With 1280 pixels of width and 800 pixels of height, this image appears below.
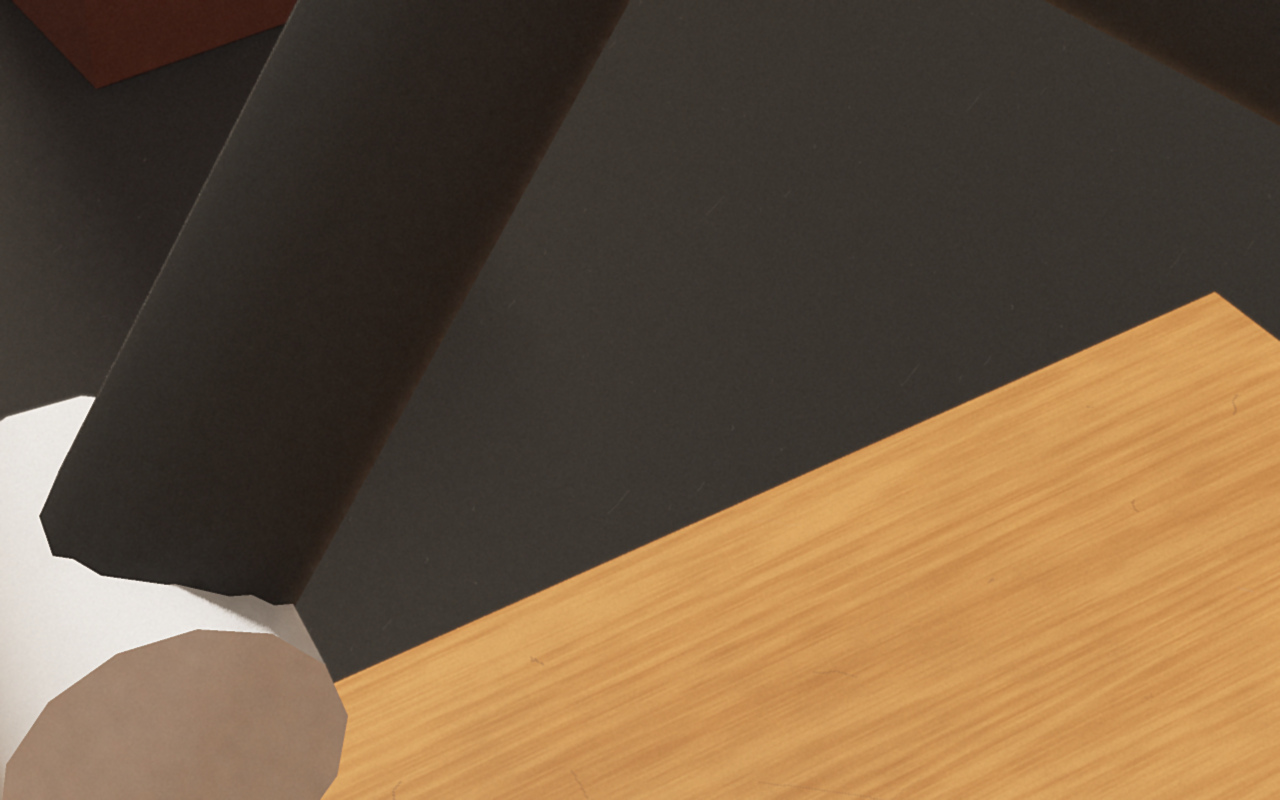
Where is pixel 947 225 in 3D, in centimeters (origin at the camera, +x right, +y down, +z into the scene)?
(21.8, -12.4, 238.3)

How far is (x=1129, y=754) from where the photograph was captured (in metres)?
0.746

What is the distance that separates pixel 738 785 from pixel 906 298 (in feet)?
5.228

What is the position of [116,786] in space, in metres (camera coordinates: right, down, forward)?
(-0.091, 0.067, 0.581)

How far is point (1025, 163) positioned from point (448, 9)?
1.937 metres

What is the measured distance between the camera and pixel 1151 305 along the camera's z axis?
2.309 m

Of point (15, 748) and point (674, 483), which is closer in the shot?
point (15, 748)

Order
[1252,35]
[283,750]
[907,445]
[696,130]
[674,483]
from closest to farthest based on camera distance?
[1252,35] → [283,750] → [907,445] → [674,483] → [696,130]

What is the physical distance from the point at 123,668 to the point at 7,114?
1.992 meters

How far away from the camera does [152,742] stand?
578mm

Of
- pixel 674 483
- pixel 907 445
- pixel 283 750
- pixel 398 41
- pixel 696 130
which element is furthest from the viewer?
pixel 696 130

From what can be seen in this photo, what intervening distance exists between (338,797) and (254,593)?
0.165 meters

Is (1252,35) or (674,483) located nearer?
(1252,35)

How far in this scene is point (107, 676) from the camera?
1.854 ft

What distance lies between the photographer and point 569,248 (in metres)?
2.366

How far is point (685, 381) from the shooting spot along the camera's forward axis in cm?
224.9

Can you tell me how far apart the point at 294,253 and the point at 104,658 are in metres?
0.076

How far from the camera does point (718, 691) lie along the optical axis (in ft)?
2.504

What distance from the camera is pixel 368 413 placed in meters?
0.570

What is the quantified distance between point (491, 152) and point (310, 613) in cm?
154.9

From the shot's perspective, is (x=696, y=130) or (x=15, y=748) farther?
(x=696, y=130)

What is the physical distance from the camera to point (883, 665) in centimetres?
76.9

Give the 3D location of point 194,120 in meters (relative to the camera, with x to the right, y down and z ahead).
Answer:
(-0.331, -0.208, 2.494)
